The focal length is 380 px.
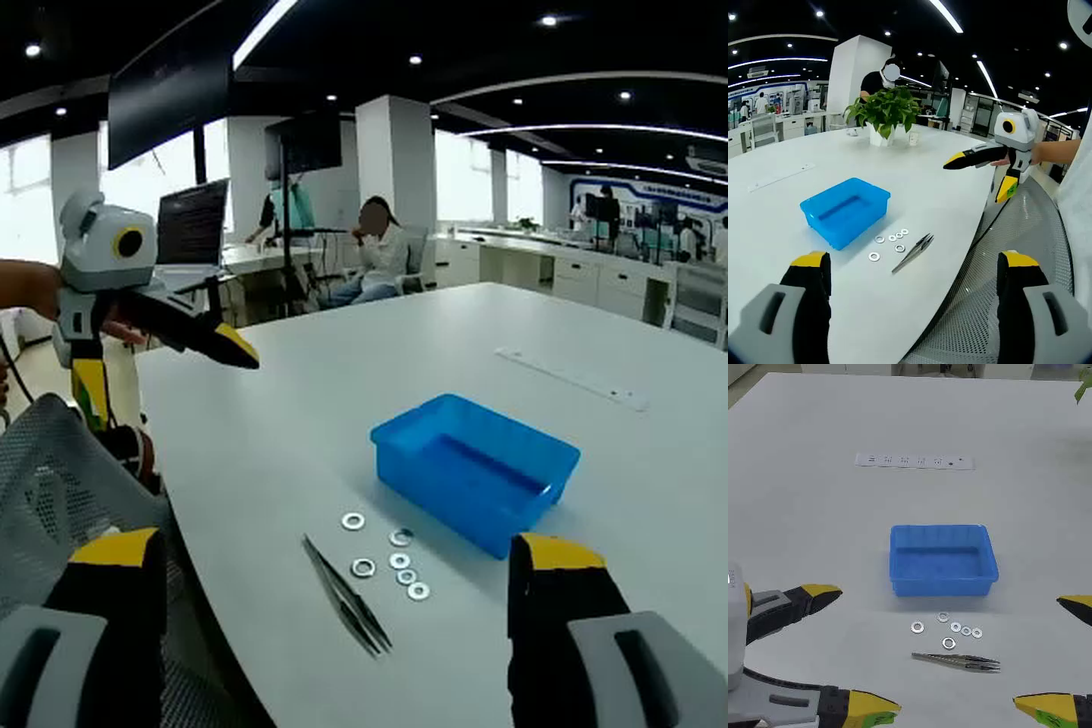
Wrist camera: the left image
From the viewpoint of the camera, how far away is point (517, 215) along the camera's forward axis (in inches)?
219.18

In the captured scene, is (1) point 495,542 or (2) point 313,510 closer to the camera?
(1) point 495,542

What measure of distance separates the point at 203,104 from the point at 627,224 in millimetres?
5681

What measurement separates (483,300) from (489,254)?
7.664 ft

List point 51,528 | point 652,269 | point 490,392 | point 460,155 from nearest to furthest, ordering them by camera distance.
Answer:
point 51,528 < point 490,392 < point 652,269 < point 460,155

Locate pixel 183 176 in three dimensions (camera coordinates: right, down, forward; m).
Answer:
(-1.924, -2.059, 3.380)

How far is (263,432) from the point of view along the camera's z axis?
43.4 centimetres

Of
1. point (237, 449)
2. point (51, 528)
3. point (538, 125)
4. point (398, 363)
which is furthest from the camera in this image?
point (538, 125)

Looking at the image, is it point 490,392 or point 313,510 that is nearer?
point 313,510

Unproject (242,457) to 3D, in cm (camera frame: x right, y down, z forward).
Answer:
(-13.2, 10.2, 38.7)

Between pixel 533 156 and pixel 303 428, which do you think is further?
pixel 533 156

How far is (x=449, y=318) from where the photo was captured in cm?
86.5

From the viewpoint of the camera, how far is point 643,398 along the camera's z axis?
479mm

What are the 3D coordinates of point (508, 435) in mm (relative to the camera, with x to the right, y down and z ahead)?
(147, 72, 355)

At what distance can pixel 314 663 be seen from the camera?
17.9 centimetres

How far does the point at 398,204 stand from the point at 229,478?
13.825 feet

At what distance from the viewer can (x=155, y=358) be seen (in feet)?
2.19

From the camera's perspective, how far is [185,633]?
0.664 feet

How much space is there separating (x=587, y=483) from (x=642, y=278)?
2.39 metres

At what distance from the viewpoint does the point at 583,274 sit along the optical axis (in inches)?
90.72

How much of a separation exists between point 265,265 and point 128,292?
2.10 meters

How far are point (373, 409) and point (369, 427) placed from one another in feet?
0.14

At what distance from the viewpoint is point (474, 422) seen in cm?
38.5
